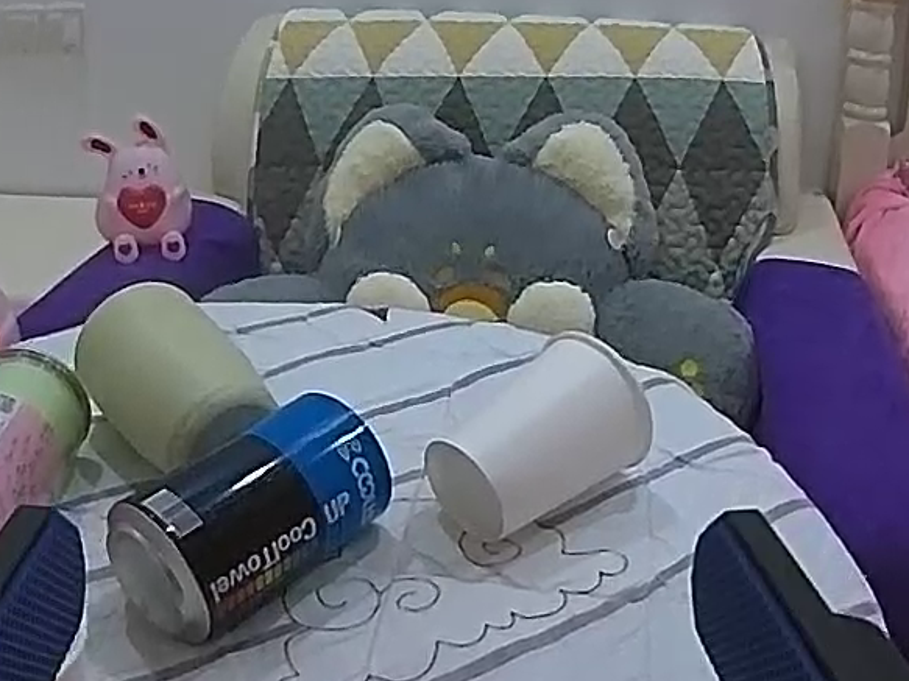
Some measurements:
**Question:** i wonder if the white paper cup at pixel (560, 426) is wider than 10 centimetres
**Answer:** No

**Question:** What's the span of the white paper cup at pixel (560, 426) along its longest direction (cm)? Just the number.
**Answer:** 10.5

